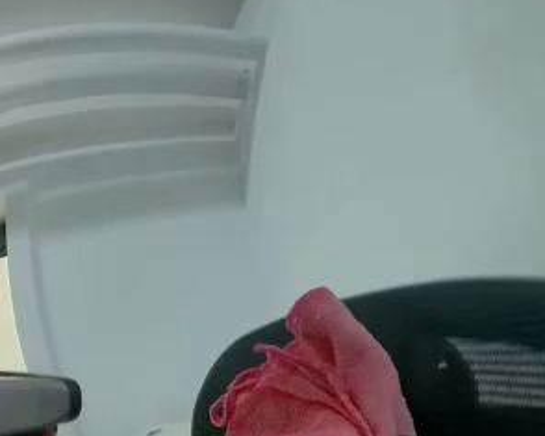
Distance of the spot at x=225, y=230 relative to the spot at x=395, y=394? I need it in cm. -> around 131.8 cm
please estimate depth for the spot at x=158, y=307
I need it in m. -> around 1.174 m
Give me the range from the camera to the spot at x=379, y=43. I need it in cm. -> around 55.0 cm
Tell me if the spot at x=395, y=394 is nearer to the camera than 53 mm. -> no
